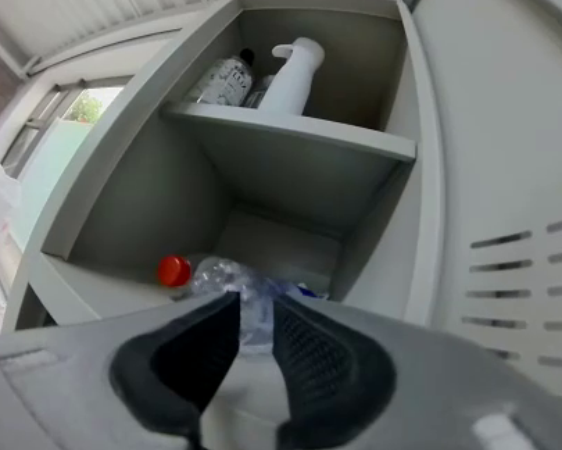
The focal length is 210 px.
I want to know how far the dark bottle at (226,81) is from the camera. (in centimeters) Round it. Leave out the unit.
24

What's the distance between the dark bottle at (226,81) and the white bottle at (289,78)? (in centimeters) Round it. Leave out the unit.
8

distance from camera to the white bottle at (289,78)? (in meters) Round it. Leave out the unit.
0.23

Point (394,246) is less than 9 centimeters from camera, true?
No.

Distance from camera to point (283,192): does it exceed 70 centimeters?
No.

